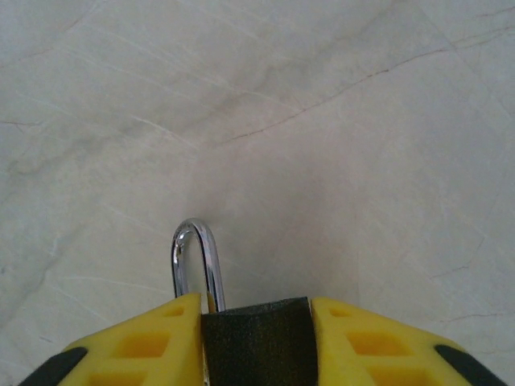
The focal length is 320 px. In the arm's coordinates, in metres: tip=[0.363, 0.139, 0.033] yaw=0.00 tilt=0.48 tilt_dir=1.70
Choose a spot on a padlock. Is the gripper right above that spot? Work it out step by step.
Padlock: at (194, 229)
Where the gripper would land: (258, 313)
Error right in the image: about -0.023 m
Error up in the image: about 0.023 m
Image right, in the arm's axes = (cos(yaw), sin(yaw)) = (cos(0.00), sin(0.00)) = (1.000, 0.000)
Image up, in the arm's axes = (-sin(yaw), cos(yaw)) = (0.000, 1.000)
Move = error right * image right + error up * image up = -0.023 * (1.000, 0.000) + 0.023 * (0.000, 1.000) = (-0.023, 0.023) m
Goal = tip + move = (0.363, 0.139) + (-0.023, 0.023) = (0.340, 0.162) m
Length of the move = sqrt((-0.023)^2 + 0.023^2) = 0.033 m
Lined up (within 0.02 m)? 0.033 >= 0.02, so no
